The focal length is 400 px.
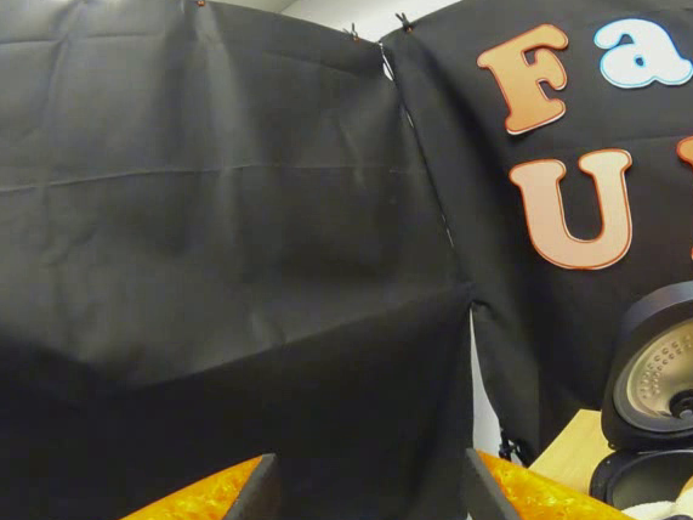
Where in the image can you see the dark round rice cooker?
(674, 476)

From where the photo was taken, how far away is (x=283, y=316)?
70.7 centimetres

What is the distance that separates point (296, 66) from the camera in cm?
89.5

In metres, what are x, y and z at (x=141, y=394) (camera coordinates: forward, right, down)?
(0.498, -0.316, 0.222)

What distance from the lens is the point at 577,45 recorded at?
70.4cm

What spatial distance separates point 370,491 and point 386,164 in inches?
41.41

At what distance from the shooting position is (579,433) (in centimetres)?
64.3

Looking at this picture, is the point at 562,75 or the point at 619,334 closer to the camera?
the point at 619,334

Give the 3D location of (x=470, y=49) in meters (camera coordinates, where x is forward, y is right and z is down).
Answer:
(0.983, 0.363, -0.744)

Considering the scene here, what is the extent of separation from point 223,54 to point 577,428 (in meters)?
1.216

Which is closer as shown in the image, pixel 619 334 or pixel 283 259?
pixel 619 334

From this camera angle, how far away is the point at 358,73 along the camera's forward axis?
1.080 meters

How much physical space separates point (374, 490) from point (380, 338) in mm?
540

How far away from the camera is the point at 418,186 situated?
3.685 ft

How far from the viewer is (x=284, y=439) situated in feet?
2.258

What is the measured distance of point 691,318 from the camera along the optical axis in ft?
0.864

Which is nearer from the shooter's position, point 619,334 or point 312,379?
point 619,334

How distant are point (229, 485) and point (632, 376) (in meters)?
0.431
